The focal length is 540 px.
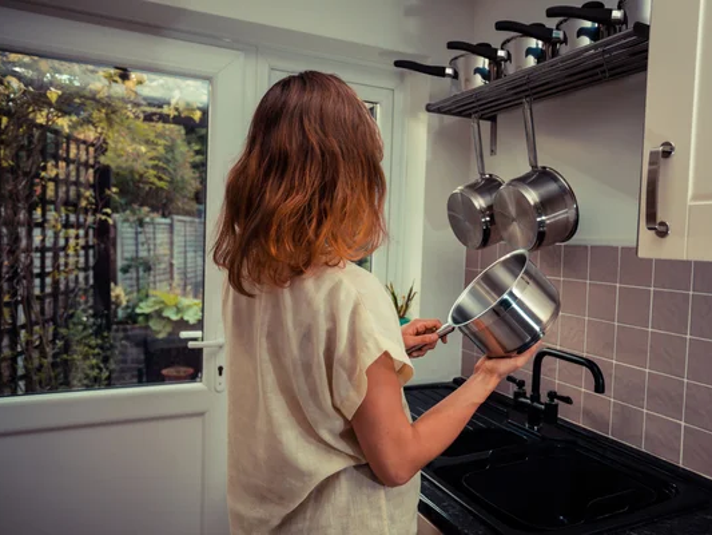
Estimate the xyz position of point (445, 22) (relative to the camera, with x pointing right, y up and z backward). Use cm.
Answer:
(31, 85, -186)

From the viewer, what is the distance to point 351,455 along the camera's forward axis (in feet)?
2.71

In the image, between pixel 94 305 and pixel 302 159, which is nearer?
pixel 302 159

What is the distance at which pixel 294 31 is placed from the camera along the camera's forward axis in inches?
64.6

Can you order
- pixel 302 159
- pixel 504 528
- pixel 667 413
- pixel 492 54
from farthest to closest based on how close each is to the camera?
pixel 492 54 → pixel 667 413 → pixel 504 528 → pixel 302 159

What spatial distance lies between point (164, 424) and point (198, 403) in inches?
4.5

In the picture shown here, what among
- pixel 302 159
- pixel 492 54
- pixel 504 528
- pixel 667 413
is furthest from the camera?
pixel 492 54

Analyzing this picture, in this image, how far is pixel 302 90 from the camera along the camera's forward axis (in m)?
0.80

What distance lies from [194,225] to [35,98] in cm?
54

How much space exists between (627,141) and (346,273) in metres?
0.95

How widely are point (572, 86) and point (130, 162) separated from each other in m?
1.28

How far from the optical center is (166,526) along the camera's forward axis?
1.68 m

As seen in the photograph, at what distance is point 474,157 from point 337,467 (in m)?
1.39

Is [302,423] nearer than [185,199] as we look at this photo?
Yes

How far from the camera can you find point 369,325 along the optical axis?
0.75 meters

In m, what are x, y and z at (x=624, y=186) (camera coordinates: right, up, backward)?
(0.68, 0.21, -1.34)

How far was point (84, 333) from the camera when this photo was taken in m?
1.62

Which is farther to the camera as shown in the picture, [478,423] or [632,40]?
[478,423]

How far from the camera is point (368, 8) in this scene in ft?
5.66

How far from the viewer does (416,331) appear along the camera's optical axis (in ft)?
3.74

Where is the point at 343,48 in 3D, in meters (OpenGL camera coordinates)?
(-0.04, 0.72, -1.77)

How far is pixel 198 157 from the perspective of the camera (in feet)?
5.60

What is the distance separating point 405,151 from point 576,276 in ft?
2.62
